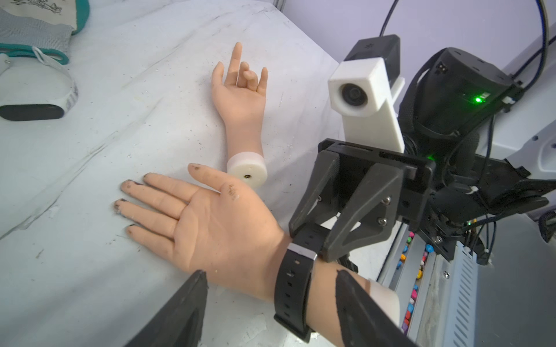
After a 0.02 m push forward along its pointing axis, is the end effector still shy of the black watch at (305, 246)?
yes
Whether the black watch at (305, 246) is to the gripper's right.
yes
